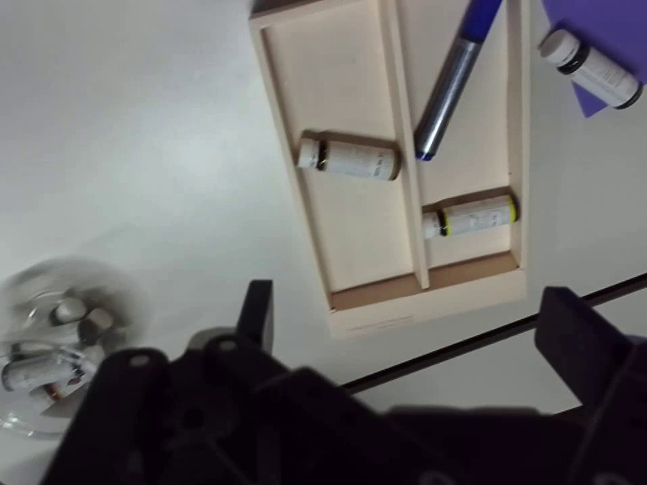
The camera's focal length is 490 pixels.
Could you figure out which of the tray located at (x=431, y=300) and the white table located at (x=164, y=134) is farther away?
tray

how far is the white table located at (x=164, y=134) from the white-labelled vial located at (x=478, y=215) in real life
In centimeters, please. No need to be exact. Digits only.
26

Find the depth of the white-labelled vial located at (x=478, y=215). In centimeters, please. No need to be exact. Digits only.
41

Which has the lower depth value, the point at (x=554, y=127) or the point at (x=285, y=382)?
point at (x=285, y=382)

